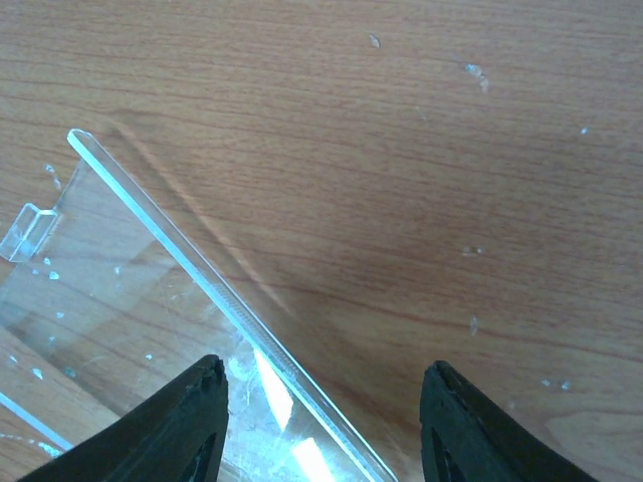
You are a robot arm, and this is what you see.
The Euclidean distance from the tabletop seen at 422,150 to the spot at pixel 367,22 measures 40 mm.
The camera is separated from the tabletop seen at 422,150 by 105 mm.
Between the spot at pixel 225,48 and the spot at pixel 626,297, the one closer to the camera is the spot at pixel 626,297.
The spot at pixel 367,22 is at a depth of 110 mm.
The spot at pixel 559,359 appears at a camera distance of 96 mm.
